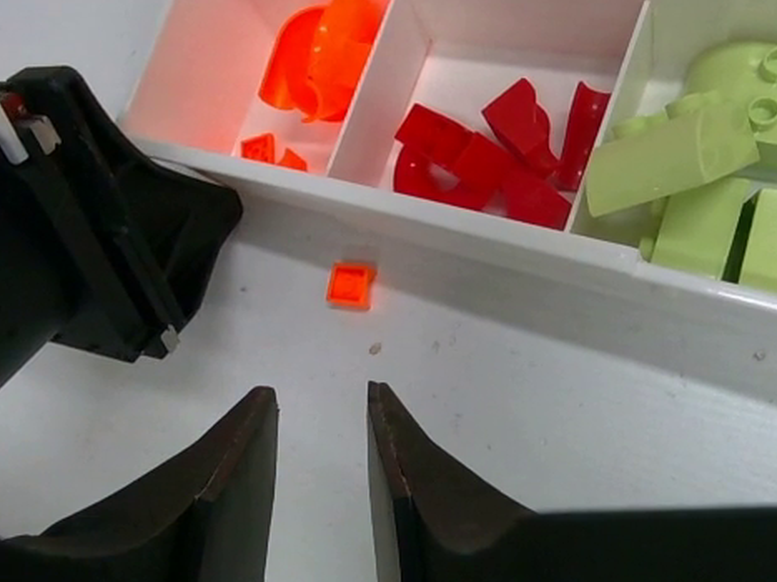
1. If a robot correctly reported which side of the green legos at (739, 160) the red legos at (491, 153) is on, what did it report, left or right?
Left
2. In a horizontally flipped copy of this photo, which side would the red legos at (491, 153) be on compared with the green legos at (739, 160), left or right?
Right
